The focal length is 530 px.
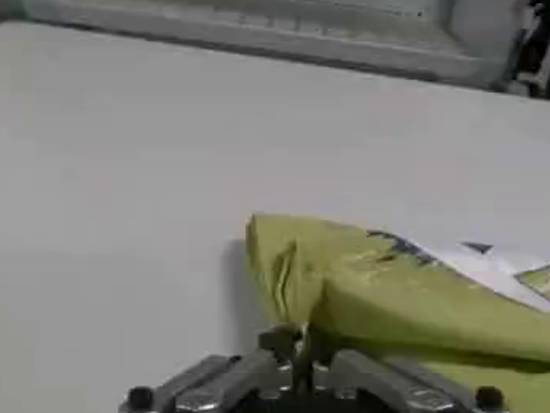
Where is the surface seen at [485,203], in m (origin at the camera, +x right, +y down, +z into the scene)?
(0.149, -0.002, 0.376)

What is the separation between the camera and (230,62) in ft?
1.961

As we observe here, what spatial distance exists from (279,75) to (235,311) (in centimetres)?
38.9

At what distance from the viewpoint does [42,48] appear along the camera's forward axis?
1.799 ft

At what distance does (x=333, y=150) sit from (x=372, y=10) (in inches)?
40.71

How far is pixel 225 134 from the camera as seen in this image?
0.416m

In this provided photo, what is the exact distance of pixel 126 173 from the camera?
342 millimetres

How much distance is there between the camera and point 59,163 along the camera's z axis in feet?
1.117

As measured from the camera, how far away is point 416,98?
575mm

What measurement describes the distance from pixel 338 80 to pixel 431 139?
0.158 m

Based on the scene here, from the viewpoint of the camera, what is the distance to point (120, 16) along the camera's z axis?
1025 mm

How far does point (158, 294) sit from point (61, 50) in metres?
0.407

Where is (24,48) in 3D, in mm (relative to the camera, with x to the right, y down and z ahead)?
(-259, -163, 540)

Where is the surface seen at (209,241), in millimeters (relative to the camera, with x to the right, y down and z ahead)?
(-36, 19, 287)

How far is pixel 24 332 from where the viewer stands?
0.698 feet

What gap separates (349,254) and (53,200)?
0.172 meters

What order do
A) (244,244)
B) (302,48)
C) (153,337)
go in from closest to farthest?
1. (153,337)
2. (244,244)
3. (302,48)

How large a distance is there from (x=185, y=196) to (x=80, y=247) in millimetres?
79

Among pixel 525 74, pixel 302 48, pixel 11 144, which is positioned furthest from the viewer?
pixel 525 74

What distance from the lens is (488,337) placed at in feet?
0.723

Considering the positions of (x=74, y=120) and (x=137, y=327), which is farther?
(x=74, y=120)

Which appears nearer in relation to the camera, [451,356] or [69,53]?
[451,356]

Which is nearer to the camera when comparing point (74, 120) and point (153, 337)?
point (153, 337)
